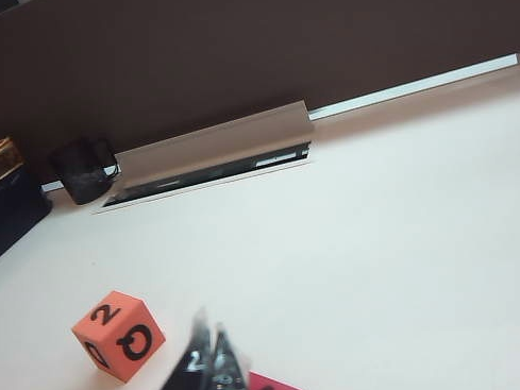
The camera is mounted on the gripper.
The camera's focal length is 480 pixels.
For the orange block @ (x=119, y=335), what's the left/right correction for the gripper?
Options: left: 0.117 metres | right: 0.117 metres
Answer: left: 0.117 metres
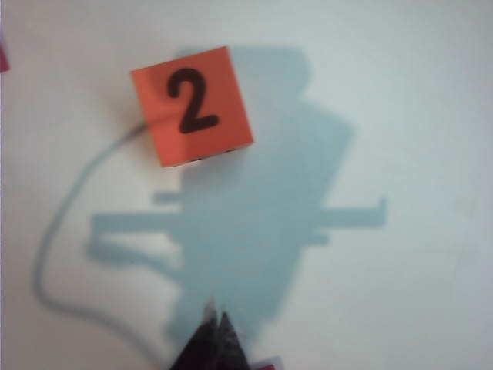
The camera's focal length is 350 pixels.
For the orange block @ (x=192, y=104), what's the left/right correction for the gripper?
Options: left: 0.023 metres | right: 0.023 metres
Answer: left: 0.023 metres
